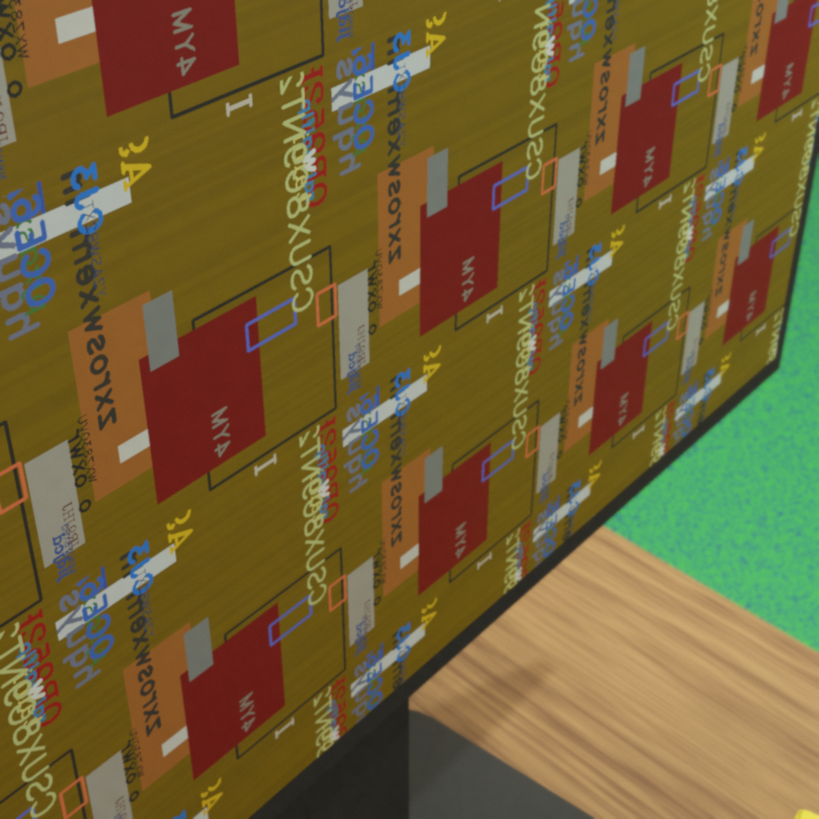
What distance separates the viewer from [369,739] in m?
0.509

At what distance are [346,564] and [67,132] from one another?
187 mm

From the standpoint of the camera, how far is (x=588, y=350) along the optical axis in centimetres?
50.8

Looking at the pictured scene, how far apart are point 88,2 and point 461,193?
5.96 inches

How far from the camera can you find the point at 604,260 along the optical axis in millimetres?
491

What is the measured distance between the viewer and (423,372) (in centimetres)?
42.6

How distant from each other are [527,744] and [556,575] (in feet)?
0.403

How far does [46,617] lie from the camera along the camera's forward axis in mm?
335

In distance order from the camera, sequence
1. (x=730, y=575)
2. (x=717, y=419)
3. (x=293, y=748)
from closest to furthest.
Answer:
(x=293, y=748) < (x=717, y=419) < (x=730, y=575)

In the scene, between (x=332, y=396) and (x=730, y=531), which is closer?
(x=332, y=396)

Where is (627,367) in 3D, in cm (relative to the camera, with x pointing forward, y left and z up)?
(53.9, -8.4, 1.6)

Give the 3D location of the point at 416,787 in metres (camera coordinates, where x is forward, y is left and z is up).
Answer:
(0.631, -0.003, -0.170)

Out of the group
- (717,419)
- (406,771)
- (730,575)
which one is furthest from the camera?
(730,575)

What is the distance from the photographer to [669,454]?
608 millimetres

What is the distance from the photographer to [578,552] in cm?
77.9

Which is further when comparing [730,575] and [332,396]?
[730,575]

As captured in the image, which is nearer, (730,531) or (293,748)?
(293,748)

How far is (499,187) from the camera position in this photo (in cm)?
42.1

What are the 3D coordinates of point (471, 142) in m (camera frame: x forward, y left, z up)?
(0.400, -0.018, 0.076)

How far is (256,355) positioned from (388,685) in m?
0.167

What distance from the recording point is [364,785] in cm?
51.9

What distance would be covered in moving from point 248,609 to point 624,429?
0.212 metres

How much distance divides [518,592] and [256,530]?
0.177 meters
